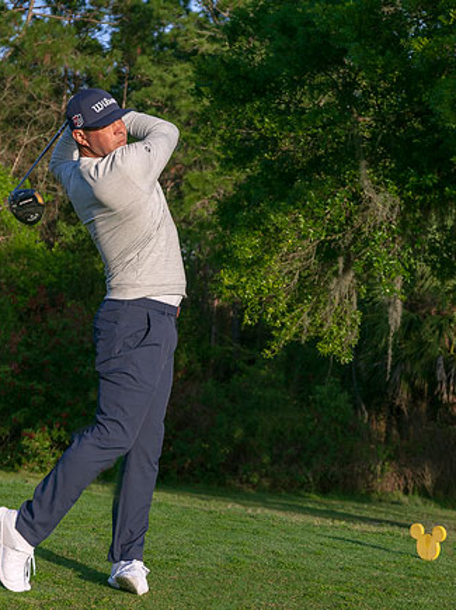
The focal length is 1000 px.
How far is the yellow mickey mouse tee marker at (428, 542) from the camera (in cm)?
575.0
